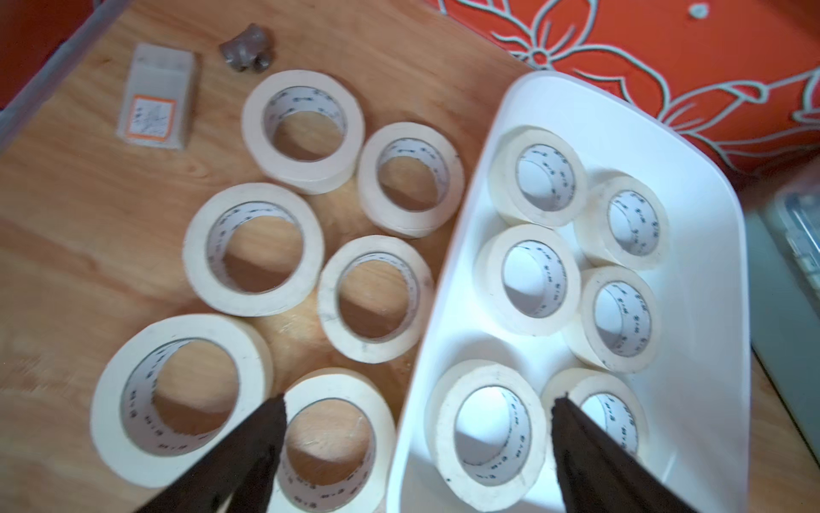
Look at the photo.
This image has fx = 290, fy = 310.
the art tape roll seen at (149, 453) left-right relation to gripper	left
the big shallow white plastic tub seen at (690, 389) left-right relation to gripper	right
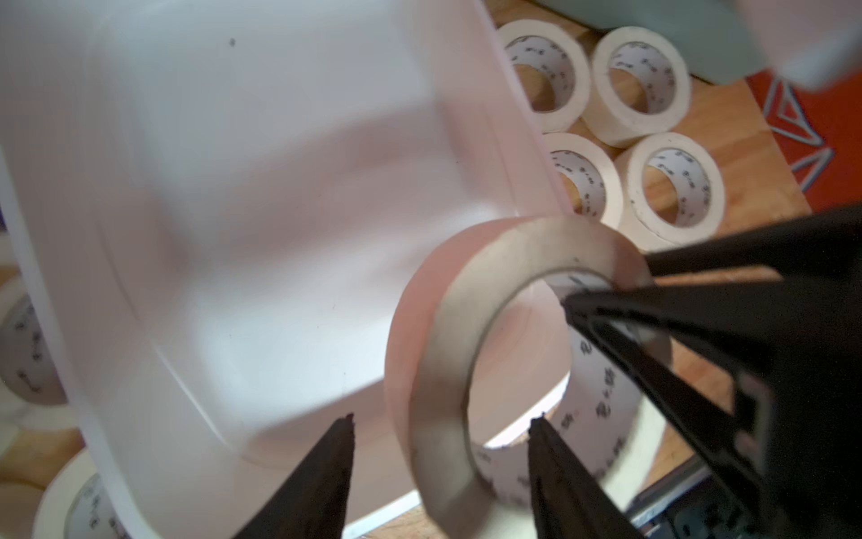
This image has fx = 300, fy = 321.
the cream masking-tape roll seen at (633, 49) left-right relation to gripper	right
